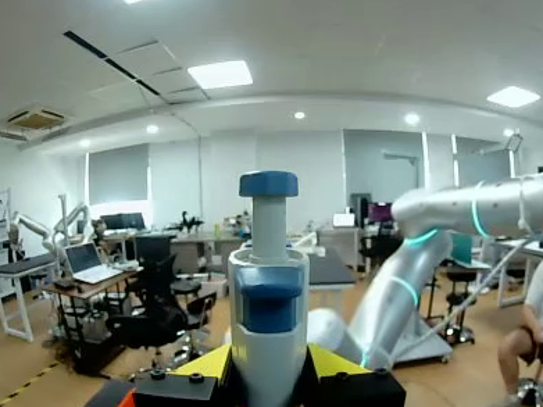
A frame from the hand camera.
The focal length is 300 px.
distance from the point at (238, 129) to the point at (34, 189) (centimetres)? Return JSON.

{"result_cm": 397}

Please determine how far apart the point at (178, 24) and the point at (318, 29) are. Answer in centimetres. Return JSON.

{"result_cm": 111}

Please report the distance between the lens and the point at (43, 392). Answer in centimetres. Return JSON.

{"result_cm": 132}

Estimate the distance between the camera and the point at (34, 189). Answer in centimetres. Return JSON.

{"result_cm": 409}

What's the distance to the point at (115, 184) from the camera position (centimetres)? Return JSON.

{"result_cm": 538}

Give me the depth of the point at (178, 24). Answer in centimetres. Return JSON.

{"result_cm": 189}

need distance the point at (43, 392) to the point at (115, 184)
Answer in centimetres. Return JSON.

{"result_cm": 467}

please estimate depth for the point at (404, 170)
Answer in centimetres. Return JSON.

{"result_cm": 524}

